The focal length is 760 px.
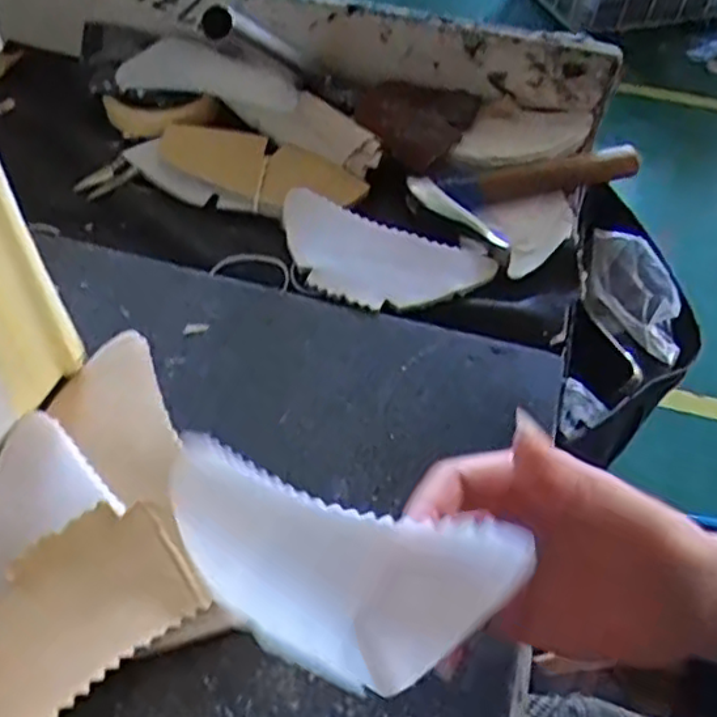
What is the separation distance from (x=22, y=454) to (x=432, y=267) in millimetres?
265

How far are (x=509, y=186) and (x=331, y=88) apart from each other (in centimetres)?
16.7

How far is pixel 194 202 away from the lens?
0.56 metres

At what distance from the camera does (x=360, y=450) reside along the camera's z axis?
40.4 cm

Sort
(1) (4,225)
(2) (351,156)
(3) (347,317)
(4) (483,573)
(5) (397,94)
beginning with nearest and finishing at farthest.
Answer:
(4) (483,573)
(1) (4,225)
(3) (347,317)
(2) (351,156)
(5) (397,94)

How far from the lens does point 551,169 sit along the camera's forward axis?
0.57 m

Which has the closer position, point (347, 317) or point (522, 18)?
point (347, 317)

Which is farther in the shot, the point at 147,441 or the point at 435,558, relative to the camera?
the point at 147,441

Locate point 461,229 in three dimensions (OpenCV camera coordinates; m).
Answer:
(0.070, -0.087, 0.515)

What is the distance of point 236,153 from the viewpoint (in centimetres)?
57.0

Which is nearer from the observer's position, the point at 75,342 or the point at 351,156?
the point at 75,342

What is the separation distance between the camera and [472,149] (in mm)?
560

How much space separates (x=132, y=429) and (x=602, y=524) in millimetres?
251

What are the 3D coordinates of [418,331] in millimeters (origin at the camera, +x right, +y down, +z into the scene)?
(36, -16, 462)

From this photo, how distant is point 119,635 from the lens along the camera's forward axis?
1.056 ft

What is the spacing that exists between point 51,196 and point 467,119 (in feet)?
1.05

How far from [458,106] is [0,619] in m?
0.47

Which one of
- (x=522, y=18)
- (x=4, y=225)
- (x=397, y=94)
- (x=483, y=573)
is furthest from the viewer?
(x=522, y=18)

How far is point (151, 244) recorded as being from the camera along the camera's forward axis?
533 millimetres

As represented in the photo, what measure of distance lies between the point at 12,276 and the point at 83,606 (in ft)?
0.49

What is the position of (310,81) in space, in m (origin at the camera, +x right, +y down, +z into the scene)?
(-0.038, -0.221, 0.607)

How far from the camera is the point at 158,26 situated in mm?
639

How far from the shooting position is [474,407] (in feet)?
1.40
